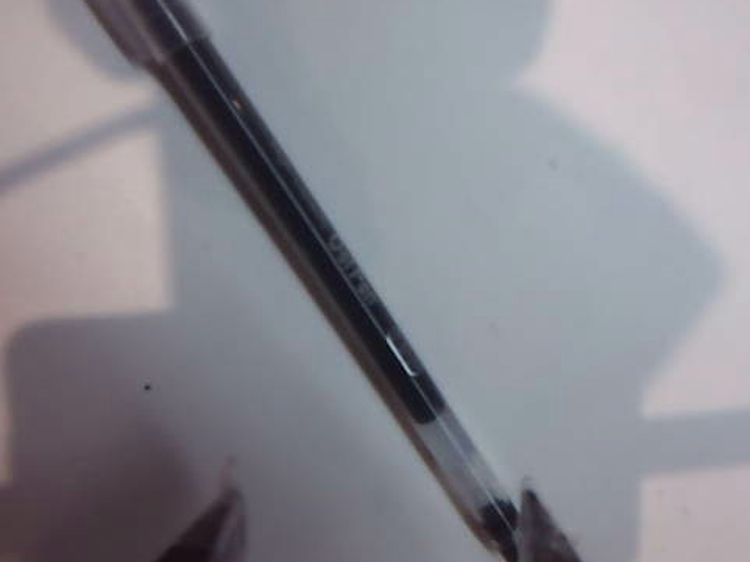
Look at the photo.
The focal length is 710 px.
Input: Align with the pen at [306, 222]: left or right?
Output: left
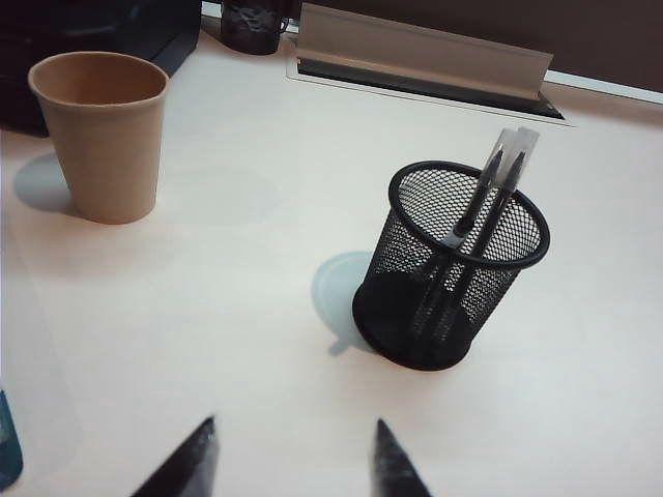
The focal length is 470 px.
Input: Align with the plain beige cup: left or right?
Output: left
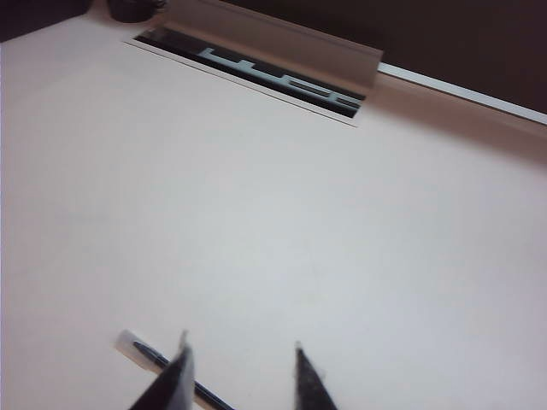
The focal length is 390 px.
Input: Align with the pen at [152, 358]: left or right?
Output: left
